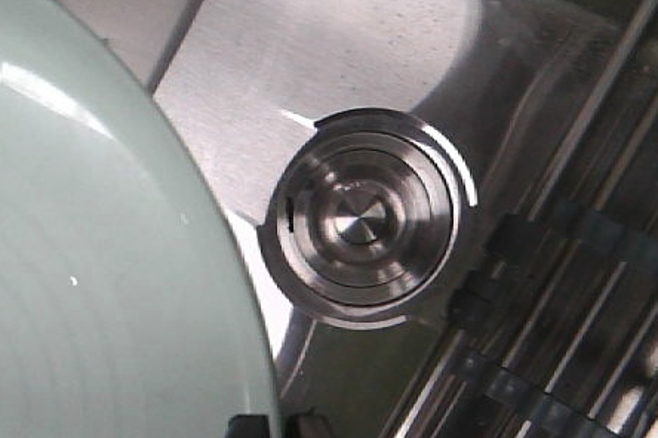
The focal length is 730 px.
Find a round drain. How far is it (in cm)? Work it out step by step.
Pixel: (362, 224)
Endpoints: (306, 309), (424, 123)
Apparent size = √((424 - 306)² + (309 - 123)²) = 220 px
Real size ≈ 13.1 cm
Depth = focal length · real size / apparent size = 730 · 13.1 / 220 = 43.5 cm
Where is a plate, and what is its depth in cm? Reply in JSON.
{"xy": [36, 339], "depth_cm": 14.5}
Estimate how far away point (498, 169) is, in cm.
41.5
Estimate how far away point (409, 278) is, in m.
0.426
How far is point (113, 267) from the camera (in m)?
0.138
